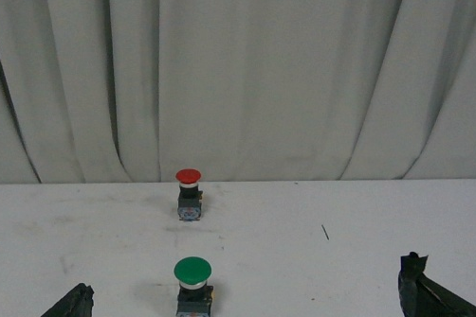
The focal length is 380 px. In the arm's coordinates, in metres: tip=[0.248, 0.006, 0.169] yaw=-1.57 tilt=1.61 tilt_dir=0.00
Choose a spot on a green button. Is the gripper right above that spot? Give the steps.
Green button: at (192, 271)
Spot straight below the gripper: below the picture
Error right in the picture ~ -0.021 m
Error up in the picture ~ 0.228 m
Picture right, in the arm's axes = (cos(yaw), sin(yaw)) = (cos(-1.57), sin(-1.57)) = (0.001, -1.000)
Picture up, in the arm's axes = (-sin(yaw), cos(yaw)) = (1.000, 0.001)
Move = error right * picture right + error up * picture up = -0.021 * (0.001, -1.000) + 0.228 * (1.000, 0.001) = (0.228, 0.021) m
Goal = tip + move = (0.248, 0.006) + (0.228, 0.021) = (0.476, 0.027) m
Distance to move = sqrt(0.228**2 + 0.021**2) = 0.229 m
Lined up (within 0.02 m)? 0.229 >= 0.02, so no
